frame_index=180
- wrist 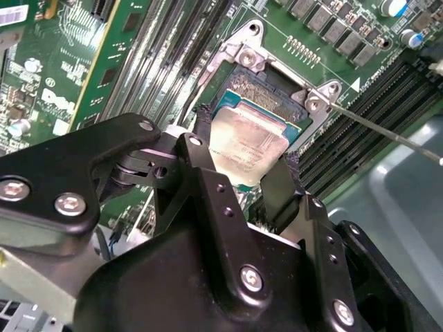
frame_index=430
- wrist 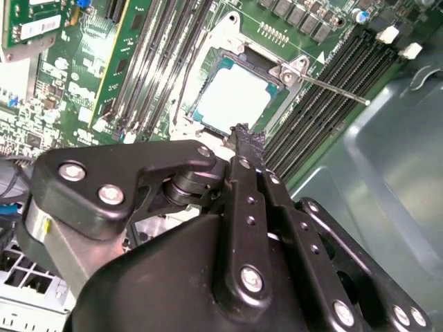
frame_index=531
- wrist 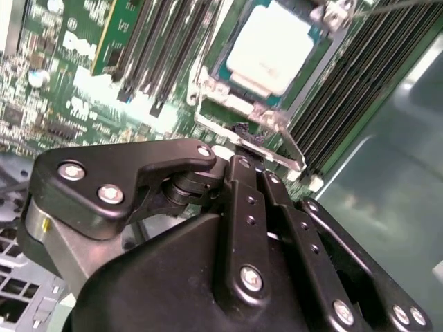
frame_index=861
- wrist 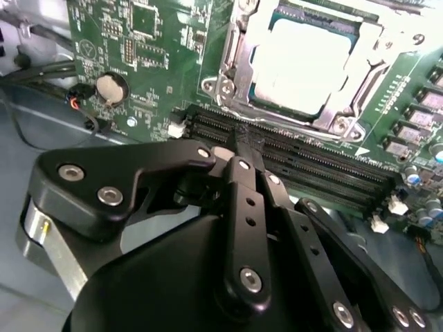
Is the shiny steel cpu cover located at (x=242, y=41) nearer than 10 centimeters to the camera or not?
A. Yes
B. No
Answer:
B
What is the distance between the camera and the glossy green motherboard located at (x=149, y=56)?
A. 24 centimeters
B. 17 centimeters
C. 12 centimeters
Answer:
B
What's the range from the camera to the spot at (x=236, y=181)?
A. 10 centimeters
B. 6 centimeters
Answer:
A
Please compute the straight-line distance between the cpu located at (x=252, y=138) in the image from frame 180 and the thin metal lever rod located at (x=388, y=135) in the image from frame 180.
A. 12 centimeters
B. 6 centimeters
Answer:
B
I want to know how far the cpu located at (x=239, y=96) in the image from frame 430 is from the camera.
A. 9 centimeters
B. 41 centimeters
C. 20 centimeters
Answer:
C
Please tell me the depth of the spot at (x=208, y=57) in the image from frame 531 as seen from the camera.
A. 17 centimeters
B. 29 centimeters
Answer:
A
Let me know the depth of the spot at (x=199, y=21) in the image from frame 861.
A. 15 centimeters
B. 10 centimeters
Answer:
A
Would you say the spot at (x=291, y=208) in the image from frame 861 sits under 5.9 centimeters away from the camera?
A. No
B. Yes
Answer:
A
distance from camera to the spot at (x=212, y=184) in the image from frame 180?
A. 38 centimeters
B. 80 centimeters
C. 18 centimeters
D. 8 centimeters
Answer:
D
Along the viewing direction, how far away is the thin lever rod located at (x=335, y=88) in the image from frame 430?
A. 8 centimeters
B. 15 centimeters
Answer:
B
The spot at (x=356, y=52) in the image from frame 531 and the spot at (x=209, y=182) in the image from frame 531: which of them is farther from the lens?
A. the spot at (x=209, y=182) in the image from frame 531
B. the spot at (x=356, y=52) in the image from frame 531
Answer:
B
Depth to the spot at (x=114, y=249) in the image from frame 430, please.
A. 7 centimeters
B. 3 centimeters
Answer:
A
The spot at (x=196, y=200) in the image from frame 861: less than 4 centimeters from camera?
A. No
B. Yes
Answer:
A
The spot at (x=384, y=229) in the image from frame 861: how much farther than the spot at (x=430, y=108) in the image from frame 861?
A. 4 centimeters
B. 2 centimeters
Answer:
A
